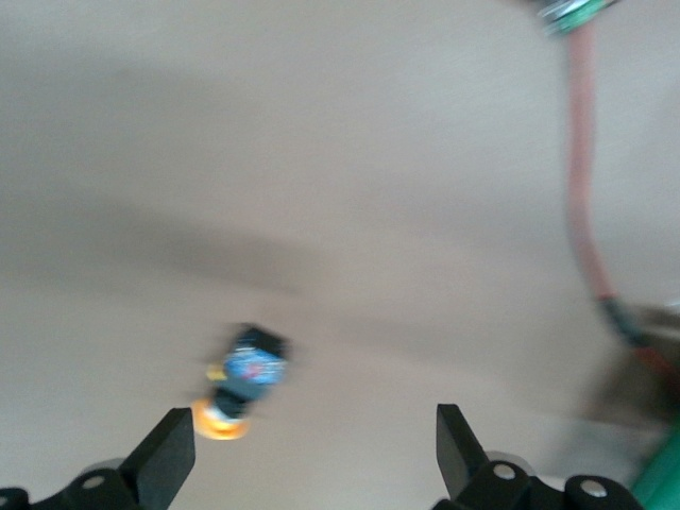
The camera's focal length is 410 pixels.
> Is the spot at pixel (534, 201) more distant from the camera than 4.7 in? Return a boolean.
True
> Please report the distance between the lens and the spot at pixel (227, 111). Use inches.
It's about 9.5 in away.
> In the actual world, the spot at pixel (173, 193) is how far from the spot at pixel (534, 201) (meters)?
I get 0.237 m.
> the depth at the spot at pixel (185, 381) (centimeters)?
Looks like 31.2 cm.
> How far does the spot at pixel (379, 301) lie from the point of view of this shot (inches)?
Around 11.8 in.
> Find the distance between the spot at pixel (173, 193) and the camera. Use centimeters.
Around 25.6 cm.
